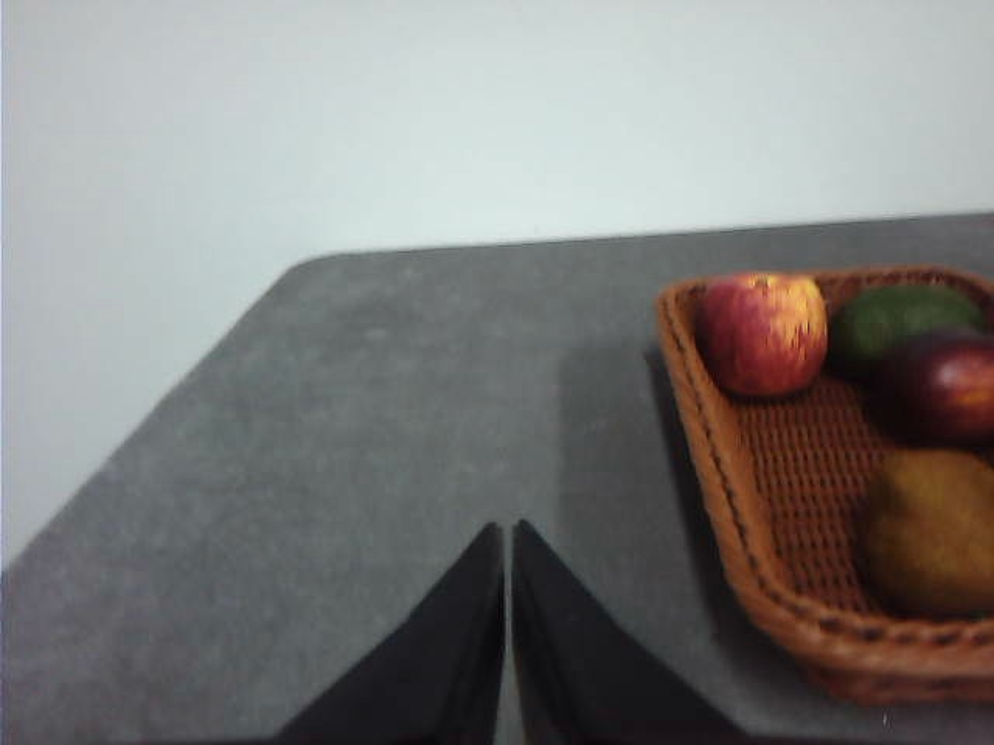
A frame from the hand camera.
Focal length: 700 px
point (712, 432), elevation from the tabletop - 6.0 cm
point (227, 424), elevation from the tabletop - 0.0 cm
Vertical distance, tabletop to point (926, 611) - 2.4 cm
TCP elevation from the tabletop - 15.0 cm
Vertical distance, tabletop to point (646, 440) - 0.0 cm
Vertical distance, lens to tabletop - 23.5 cm
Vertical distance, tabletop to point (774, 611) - 6.1 cm
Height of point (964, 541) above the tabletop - 5.2 cm
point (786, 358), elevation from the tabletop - 4.8 cm
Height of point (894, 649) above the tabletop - 5.9 cm
